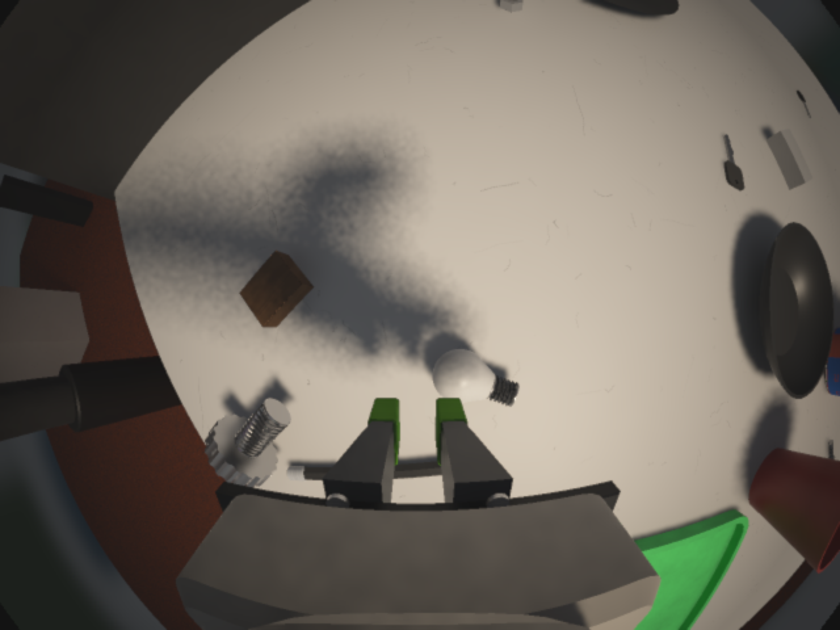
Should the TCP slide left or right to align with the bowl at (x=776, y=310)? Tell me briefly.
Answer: right
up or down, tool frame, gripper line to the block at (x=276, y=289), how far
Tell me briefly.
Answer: Should be 1.8 in up.
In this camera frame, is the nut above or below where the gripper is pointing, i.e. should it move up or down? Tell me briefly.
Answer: Go up to aim at the nut.
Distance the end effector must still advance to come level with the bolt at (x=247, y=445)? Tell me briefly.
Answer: Roughly 1.3 in ahead of the tips.
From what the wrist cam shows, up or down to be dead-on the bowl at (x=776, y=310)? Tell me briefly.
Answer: Nudge it up.
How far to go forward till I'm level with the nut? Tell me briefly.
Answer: 3.6 in from the fingertips.
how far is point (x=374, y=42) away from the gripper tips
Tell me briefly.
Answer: The fingertips are 10.6 in from point (x=374, y=42).
